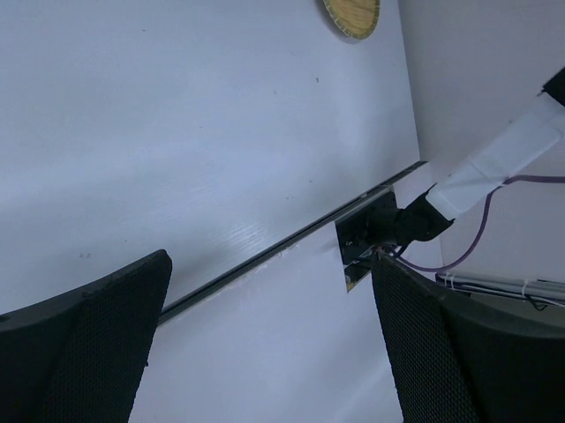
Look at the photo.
Question: I'd like the distance from the camera to the surface at (433, 203).
Answer: 50.2 centimetres

Question: Please compare the surface at (114, 25) and the surface at (250, 362) and say which is nearer to the camera.
Answer: The surface at (114, 25)

Question: Tell me how much more distant the surface at (265, 403) is than the surface at (107, 341).
Answer: 36.0 centimetres

Question: Does the gap between the lens and the surface at (432, 405) exceed 4 centimetres? (yes/no)
Answer: Yes

